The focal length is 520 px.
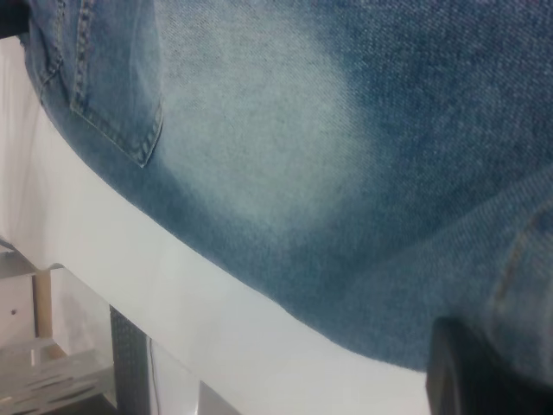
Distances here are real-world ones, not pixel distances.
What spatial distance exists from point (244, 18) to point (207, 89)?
3.8 centimetres

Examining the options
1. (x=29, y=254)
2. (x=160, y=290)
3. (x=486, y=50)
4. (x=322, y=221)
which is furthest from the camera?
(x=29, y=254)

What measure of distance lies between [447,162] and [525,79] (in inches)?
1.28

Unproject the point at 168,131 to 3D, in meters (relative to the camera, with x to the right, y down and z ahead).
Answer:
(-0.052, -0.041, 0.263)

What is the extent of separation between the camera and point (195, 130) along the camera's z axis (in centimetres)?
24.3

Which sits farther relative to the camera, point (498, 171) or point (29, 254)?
point (29, 254)

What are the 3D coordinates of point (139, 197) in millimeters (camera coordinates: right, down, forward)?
(-78, -9, 309)

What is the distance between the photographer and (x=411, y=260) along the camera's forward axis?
0.184 metres

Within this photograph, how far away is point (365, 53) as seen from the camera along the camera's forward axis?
0.173 meters

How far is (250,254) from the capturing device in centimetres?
23.5

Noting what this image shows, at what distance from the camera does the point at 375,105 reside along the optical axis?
0.177m

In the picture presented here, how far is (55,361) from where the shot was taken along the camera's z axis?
1346 mm

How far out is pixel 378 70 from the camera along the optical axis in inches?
6.76

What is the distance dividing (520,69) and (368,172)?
5.8 centimetres

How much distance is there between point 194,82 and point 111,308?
215 millimetres

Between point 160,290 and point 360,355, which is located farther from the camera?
point 160,290

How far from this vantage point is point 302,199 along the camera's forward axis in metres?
0.208

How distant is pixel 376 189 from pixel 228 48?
0.082 metres

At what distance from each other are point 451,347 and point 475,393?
0.017 meters

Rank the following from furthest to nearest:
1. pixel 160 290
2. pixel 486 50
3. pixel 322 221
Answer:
pixel 160 290 > pixel 322 221 > pixel 486 50

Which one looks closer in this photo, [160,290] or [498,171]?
[498,171]

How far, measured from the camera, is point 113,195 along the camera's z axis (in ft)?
1.173

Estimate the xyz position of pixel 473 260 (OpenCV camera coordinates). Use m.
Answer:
(0.064, 0.015, 0.168)
